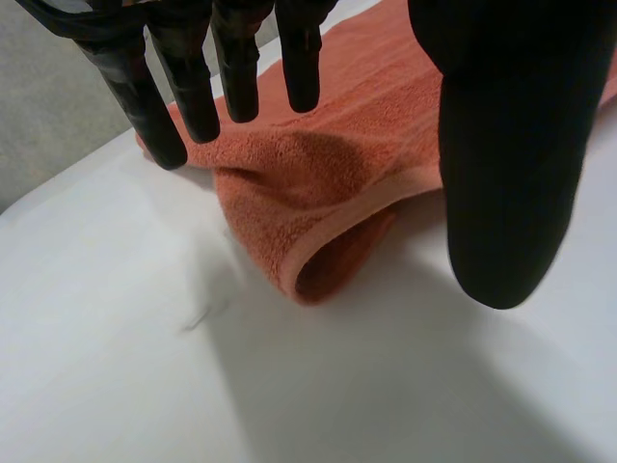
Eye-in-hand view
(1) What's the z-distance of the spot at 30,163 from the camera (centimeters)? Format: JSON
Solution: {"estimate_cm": 60.7}
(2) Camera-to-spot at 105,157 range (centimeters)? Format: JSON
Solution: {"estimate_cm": 56.7}
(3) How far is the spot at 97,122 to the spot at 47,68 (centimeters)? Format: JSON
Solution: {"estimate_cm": 9.8}
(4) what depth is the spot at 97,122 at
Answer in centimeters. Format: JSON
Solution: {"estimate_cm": 62.2}
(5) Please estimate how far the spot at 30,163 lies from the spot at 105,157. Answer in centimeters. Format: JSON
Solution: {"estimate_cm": 14.9}
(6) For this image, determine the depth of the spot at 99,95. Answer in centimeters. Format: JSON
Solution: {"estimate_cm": 60.7}
